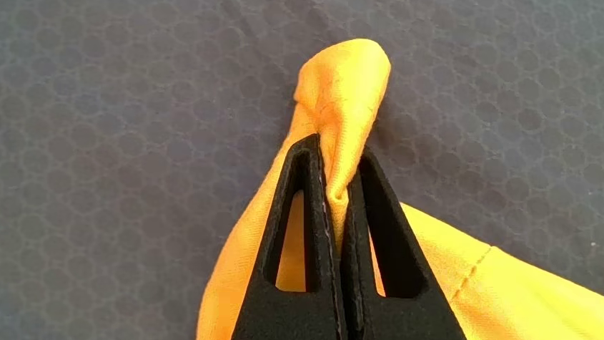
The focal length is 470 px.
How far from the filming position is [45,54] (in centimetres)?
13.4

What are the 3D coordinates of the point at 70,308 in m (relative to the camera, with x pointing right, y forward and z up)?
(-0.064, 0.126, -0.038)

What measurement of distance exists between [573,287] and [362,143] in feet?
0.247

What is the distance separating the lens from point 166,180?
0.132m

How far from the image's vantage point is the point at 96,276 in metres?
0.128

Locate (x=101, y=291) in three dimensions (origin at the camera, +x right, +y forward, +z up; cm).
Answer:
(-5.6, 12.8, -3.4)

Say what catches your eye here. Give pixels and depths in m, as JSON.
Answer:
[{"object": "sheet", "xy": [45, 118], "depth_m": 0.132}, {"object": "fabric", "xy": [344, 89], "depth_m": 0.118}]

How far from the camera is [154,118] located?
0.440 ft

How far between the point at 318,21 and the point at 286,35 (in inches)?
0.42

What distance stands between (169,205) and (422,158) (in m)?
0.075

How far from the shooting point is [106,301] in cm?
12.7

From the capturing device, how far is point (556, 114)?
14.4cm

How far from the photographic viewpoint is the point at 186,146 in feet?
0.439

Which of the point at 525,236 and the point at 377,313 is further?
the point at 525,236

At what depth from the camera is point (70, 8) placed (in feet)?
0.446

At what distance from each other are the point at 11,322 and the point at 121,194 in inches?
1.80

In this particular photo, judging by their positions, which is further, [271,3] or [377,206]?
[271,3]

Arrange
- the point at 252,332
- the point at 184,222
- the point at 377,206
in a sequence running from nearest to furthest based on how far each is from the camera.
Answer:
1. the point at 252,332
2. the point at 377,206
3. the point at 184,222
